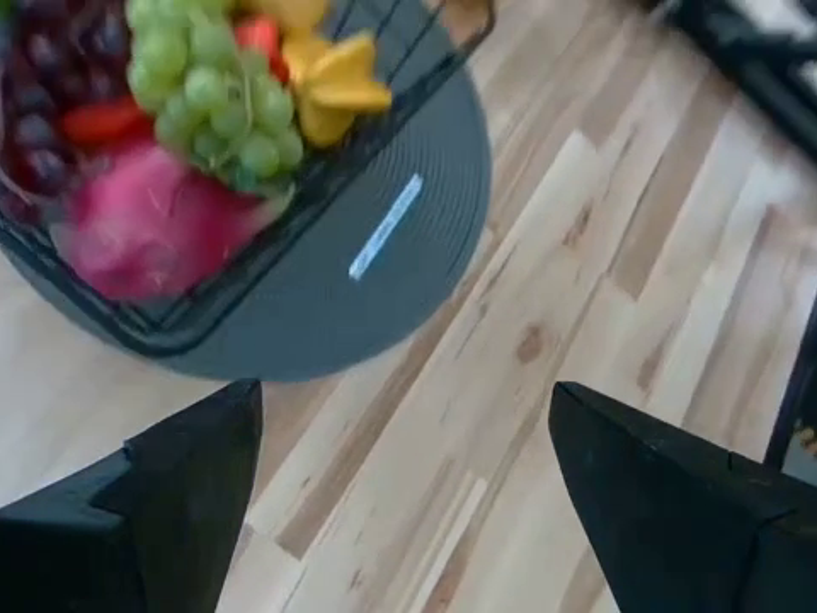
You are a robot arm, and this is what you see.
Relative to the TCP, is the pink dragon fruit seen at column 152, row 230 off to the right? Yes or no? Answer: No
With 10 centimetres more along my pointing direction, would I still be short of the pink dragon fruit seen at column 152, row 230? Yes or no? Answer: Yes
